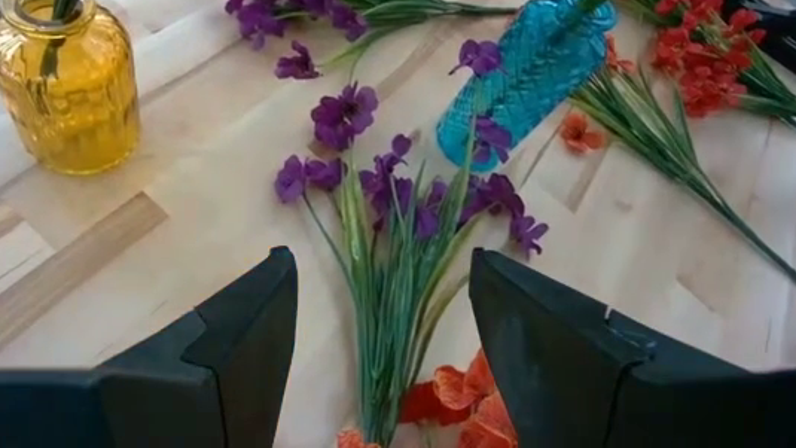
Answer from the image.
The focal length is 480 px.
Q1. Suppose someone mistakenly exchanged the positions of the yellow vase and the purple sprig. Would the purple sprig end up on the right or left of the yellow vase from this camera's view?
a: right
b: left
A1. b: left

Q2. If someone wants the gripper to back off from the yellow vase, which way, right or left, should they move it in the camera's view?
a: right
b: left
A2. a: right

